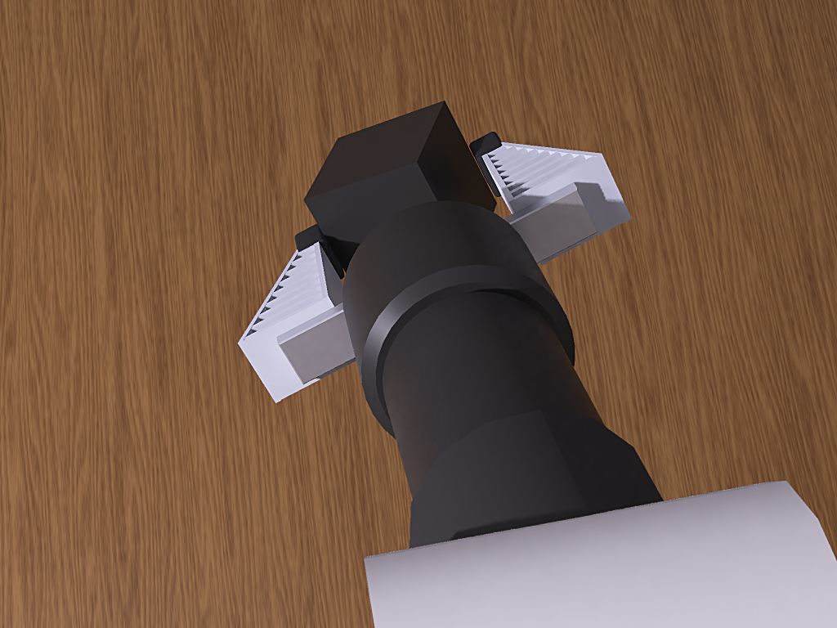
Prompt: In this picture, how far from the camera is the spot at pixel (x=609, y=212)? Answer in centimetres.
Response: 48.9 centimeters

Prompt: The spot at pixel (x=446, y=479) or the spot at pixel (x=82, y=122): which one is nearer the camera?
Response: the spot at pixel (x=446, y=479)

Prompt: What is the distance between the camera and the spot at pixel (x=176, y=346)? Answer in centimetres.
Response: 161.6 centimeters

Prompt: Need depth of the spot at pixel (x=430, y=222) from the camera. Answer in centimetres.
Response: 45.3 centimeters

Prompt: Which sits further from the lens, the spot at pixel (x=804, y=283) or the spot at pixel (x=579, y=190)?
Response: the spot at pixel (x=804, y=283)

